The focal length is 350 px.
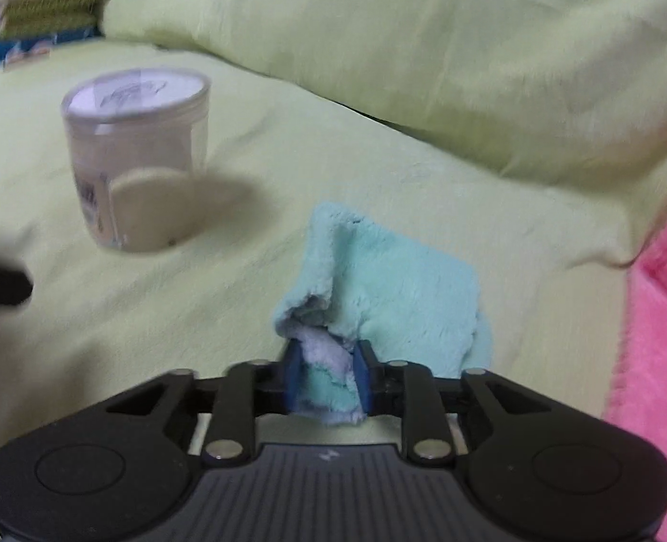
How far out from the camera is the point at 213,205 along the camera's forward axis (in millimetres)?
241

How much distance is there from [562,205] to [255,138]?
340 millimetres

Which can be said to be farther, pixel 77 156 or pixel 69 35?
pixel 69 35

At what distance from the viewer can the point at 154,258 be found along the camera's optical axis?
0.191 meters

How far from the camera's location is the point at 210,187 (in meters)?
0.257

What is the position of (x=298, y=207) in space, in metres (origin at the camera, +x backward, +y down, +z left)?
(-0.257, -0.046, 0.025)

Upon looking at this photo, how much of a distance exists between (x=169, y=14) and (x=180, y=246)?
0.792 meters

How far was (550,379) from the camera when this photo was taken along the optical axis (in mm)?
173

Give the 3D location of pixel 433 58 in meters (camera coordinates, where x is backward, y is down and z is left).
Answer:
(-0.338, -0.237, -0.112)

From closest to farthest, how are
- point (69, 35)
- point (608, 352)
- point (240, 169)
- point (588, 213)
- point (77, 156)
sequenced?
point (77, 156), point (608, 352), point (240, 169), point (588, 213), point (69, 35)

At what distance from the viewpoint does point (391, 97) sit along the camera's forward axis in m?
0.401

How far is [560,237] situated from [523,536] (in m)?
0.328

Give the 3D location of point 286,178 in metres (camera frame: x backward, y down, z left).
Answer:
(-0.286, -0.076, 0.038)

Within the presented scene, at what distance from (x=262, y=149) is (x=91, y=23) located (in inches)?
46.84

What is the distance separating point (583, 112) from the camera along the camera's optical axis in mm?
264

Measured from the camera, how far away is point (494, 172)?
385 mm

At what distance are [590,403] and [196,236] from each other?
0.266 meters

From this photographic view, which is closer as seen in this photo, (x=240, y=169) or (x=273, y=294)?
(x=273, y=294)

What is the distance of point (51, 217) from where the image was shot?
0.655 ft

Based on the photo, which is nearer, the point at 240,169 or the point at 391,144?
the point at 240,169

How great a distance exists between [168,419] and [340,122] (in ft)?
1.311

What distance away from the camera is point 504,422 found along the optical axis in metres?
0.061

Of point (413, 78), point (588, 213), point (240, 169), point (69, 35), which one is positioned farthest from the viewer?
point (69, 35)
